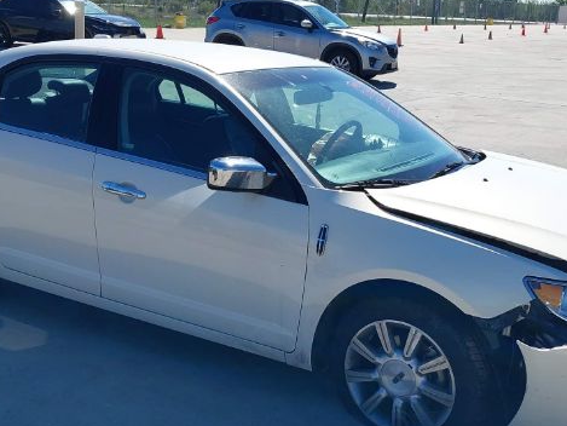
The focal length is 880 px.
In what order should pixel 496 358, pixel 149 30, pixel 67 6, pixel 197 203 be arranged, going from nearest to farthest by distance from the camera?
pixel 496 358 → pixel 197 203 → pixel 67 6 → pixel 149 30

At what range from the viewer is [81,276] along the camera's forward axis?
4666 millimetres

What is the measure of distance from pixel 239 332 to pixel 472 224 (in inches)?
48.2

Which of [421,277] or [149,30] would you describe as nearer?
[421,277]

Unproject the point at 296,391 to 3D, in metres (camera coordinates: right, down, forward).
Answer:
(0.07, 0.90, 4.37)

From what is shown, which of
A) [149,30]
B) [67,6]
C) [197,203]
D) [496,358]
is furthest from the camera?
[149,30]

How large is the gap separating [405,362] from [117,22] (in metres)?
20.7

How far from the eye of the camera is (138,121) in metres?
4.57

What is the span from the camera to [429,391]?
3.75m

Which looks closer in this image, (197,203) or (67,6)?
(197,203)

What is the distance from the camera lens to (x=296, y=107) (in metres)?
4.50

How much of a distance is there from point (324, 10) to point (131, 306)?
1628 cm

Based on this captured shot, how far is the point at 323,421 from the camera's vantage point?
160 inches

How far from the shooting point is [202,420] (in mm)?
4043

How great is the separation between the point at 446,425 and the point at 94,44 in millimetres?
2799

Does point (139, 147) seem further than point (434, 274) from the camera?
Yes

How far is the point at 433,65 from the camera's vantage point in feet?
75.7

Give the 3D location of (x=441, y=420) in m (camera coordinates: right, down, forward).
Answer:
(0.68, 0.89, 3.73)

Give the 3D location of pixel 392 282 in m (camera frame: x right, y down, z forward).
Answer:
(0.47, 0.30, 3.74)

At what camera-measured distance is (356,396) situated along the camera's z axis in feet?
13.0

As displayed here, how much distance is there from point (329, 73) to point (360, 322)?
1.80 m

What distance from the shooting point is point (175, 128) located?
4.48 m

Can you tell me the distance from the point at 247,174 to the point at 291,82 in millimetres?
970
